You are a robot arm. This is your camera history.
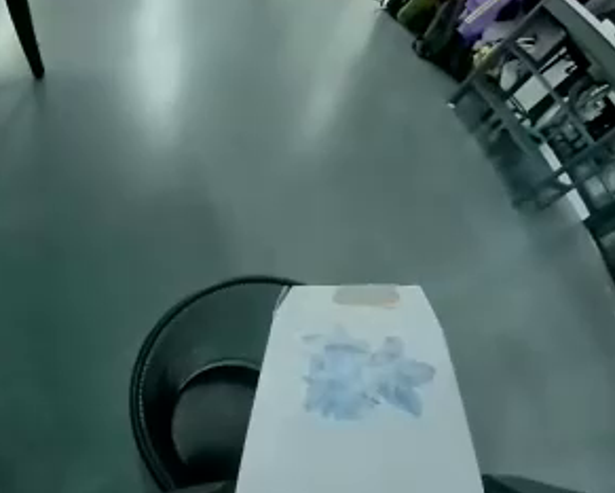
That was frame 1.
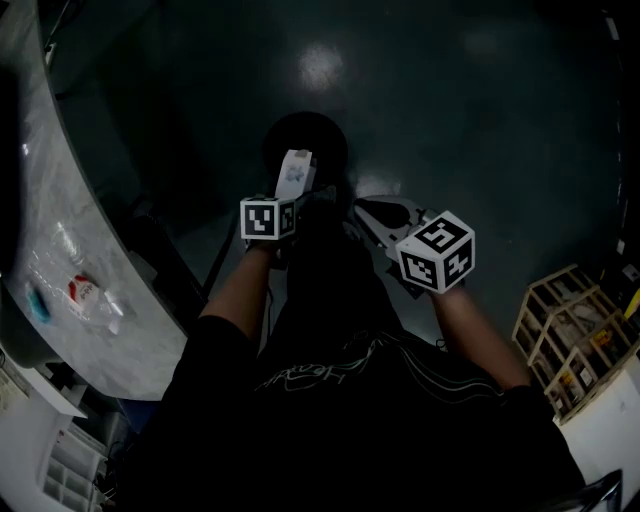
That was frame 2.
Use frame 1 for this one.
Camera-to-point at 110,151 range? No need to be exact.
Roughly 64cm
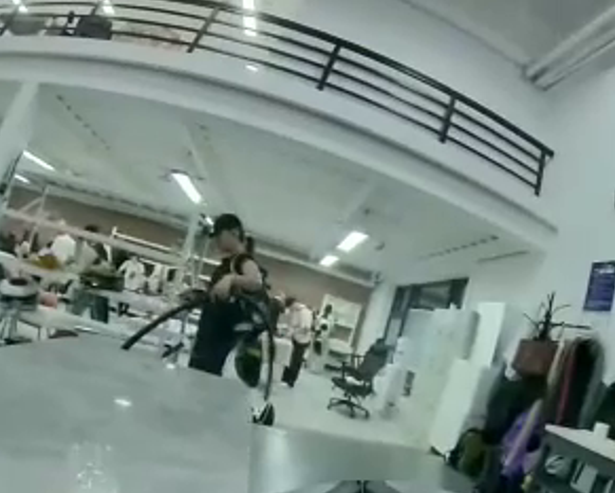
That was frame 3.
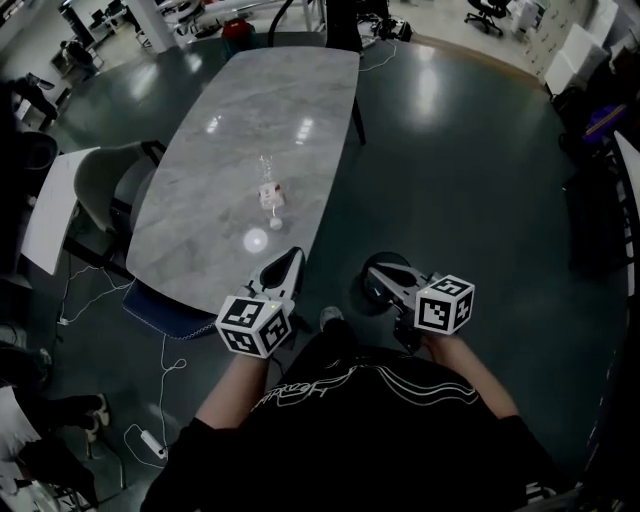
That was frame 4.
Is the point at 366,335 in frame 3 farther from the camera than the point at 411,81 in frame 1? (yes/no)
Yes
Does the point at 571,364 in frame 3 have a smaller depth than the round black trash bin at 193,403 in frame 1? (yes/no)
No
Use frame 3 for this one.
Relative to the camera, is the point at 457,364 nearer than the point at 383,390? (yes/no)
Yes
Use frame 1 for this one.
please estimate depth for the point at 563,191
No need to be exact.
Roughly 140cm
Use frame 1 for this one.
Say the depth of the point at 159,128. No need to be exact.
Roughly 72cm
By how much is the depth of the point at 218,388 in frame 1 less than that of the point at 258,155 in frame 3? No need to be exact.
334cm
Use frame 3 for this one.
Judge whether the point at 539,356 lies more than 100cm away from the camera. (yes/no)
Yes
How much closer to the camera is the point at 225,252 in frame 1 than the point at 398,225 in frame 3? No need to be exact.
385cm
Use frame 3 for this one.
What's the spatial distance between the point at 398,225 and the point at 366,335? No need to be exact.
Roughly 212cm
